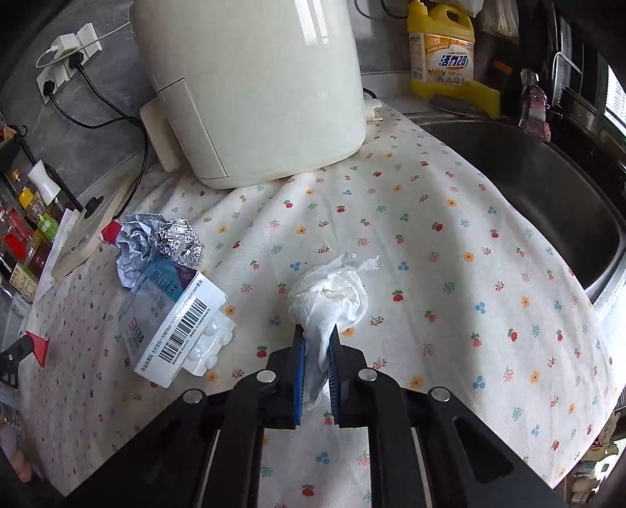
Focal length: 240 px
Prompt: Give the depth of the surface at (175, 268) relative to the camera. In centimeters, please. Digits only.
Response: 12.8

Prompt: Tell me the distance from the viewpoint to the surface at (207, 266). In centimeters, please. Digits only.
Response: 18.0

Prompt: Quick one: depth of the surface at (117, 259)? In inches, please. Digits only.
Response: 6.1

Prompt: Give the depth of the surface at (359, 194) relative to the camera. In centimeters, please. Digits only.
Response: 19.5

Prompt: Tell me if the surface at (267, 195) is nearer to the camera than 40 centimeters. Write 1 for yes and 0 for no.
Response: 1

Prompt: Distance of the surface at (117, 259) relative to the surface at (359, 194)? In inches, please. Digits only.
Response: 8.5

